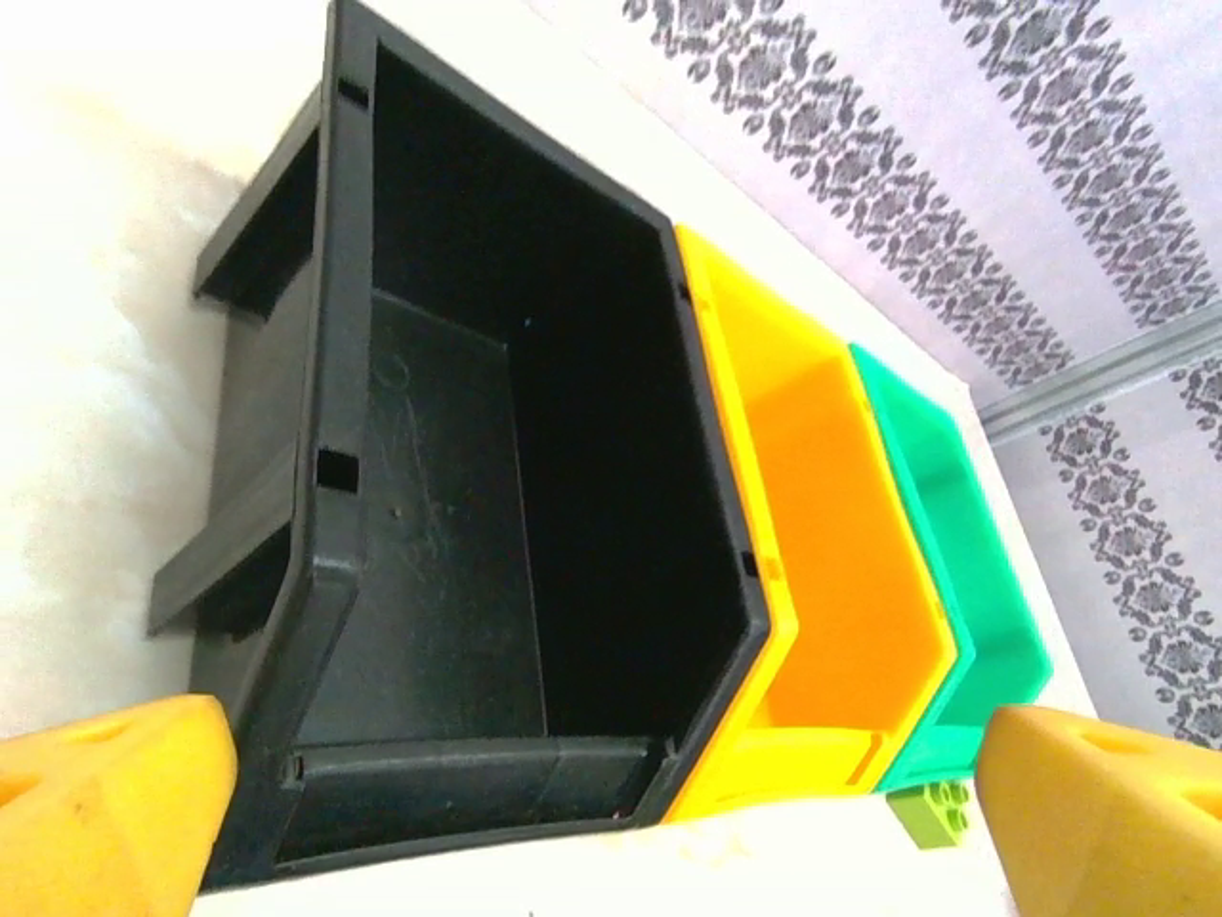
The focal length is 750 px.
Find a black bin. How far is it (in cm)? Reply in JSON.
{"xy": [468, 593], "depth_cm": 22.0}
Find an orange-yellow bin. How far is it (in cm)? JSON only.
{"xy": [837, 688], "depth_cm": 28.7}
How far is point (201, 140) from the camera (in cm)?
22.3
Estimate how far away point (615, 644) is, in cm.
20.7
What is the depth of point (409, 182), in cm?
20.7
